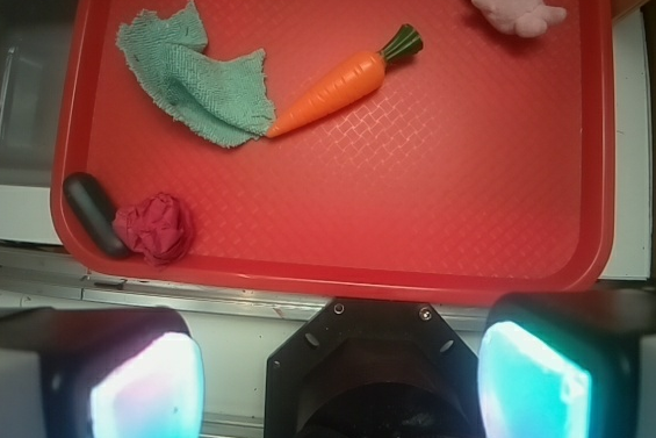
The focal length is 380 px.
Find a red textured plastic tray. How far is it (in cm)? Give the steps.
Position in the image: (440, 228)
Endpoints: (66, 80), (612, 113)
Span in pixels = √((612 − 66)² + (113 − 80)²) = 547 px
Physical span ≈ 42.1 cm
Distance from the camera = focal length × physical span ÷ span in pixels = 380 × 42.1 ÷ 547 = 29.2 cm
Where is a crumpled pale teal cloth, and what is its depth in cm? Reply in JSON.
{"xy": [200, 77], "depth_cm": 27.2}
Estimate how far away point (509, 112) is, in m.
0.292
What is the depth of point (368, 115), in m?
0.293
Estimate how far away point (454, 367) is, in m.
0.255
